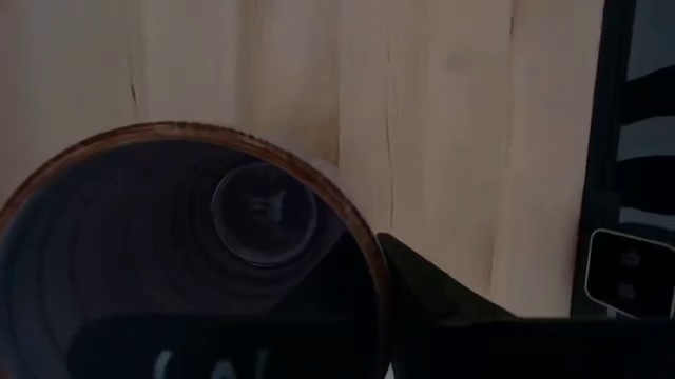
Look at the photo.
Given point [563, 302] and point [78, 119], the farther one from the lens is point [563, 302].
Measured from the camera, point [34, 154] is 152 millimeters away.
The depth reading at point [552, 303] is 207 millimeters.
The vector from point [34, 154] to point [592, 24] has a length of 290 millimeters.
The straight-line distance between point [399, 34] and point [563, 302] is 187 millimeters.
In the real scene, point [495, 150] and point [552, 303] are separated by 104 millimeters, point to point.
